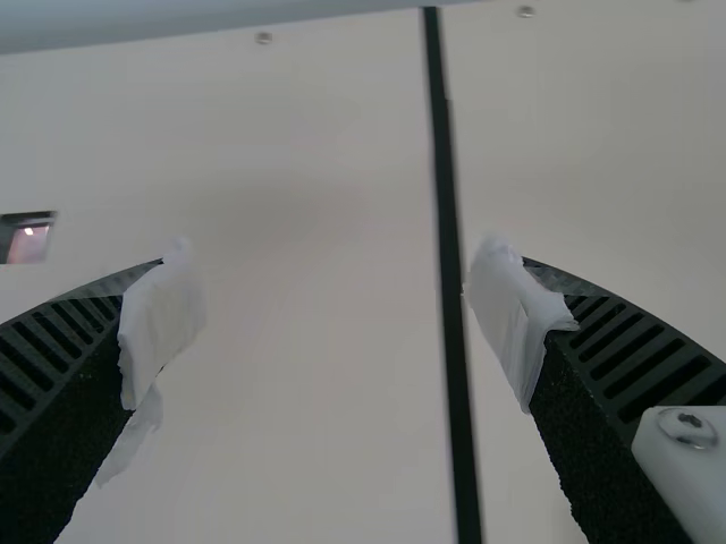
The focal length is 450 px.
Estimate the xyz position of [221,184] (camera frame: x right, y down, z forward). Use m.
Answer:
(-0.126, -0.078, 0.396)

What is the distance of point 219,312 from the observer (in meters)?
0.36

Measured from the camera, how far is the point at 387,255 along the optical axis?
1.169ft

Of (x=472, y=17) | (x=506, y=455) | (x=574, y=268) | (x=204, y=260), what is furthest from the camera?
(x=472, y=17)

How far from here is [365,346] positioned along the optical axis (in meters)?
0.34

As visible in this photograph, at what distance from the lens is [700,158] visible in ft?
1.15

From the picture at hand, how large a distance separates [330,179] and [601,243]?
222 millimetres

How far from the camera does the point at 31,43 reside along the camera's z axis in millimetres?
512

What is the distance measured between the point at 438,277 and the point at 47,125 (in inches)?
16.44

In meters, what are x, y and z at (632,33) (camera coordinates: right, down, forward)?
(0.240, -0.213, 0.394)

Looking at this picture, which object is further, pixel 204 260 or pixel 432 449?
pixel 204 260

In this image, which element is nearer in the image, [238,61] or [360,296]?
[360,296]

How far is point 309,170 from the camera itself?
0.39 meters

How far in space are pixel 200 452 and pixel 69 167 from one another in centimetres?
30.1

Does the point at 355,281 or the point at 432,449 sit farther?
the point at 355,281

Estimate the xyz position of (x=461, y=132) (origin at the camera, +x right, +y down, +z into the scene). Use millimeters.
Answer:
(84, -120, 383)

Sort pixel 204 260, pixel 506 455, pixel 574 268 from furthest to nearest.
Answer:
pixel 204 260
pixel 574 268
pixel 506 455

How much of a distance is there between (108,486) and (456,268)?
309 mm

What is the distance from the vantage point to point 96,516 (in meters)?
0.32

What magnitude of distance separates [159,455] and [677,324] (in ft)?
1.28

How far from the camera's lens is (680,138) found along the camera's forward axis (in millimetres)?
356

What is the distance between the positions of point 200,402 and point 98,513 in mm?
105

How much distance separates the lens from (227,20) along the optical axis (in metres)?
0.49
